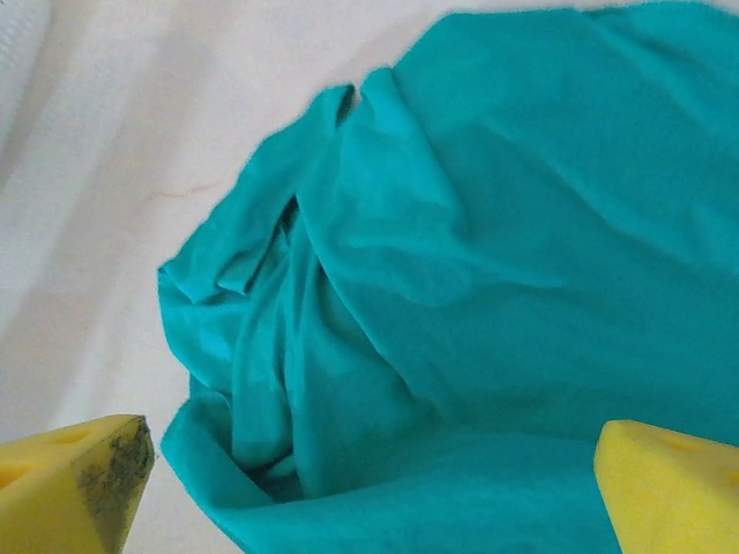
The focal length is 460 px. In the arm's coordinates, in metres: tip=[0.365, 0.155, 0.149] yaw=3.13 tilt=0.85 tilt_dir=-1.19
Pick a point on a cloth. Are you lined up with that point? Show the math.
Cloth: at (424, 256)
Where the gripper would land if it went straight down: (475, 430)
Offset right in the picture: about -0.014 m
Offset up in the picture: about 0.071 m
Picture right, in the arm's axes = (cos(yaw), sin(yaw)) = (cos(3.13), sin(3.13)) = (-1.000, 0.012)
Picture up, in the arm's axes = (-sin(yaw), cos(yaw)) = (-0.012, -1.000)
Move = offset right * picture right + offset up * picture up = -0.014 * (-1.000, 0.012) + 0.071 * (-0.012, -1.000) = (0.013, -0.071) m
Target = tip + move = (0.365, 0.155) + (0.013, -0.071) = (0.378, 0.084) m
Distance to move = sqrt(0.013^2 + (-0.071)^2) = 0.072 m
Lined up (within 0.02 m)? 0.072 >= 0.02, so no
